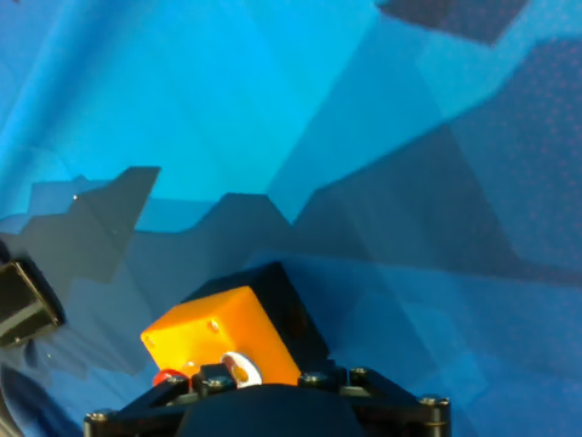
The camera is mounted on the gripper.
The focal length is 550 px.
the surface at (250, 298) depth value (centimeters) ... 31.3
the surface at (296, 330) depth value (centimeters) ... 33.4
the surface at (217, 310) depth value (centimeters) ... 30.0
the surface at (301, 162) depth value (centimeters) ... 29.9
